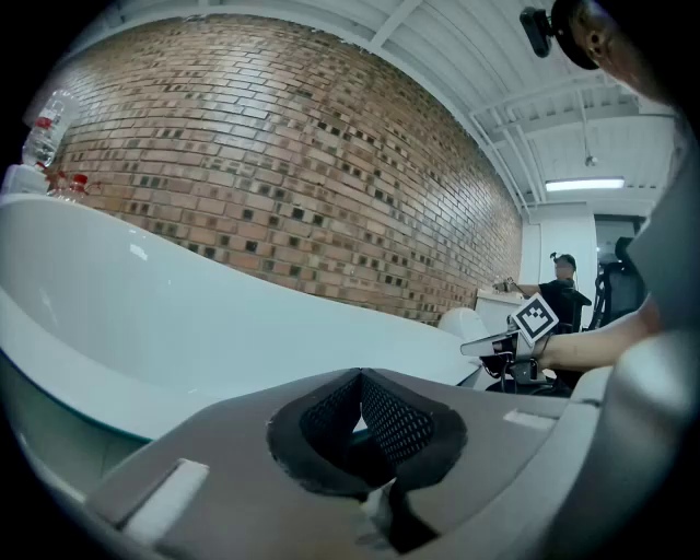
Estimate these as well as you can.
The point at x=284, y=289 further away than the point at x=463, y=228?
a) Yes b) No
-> b
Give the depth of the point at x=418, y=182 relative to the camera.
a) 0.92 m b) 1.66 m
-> a
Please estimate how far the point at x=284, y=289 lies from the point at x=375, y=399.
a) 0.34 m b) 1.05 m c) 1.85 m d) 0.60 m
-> d
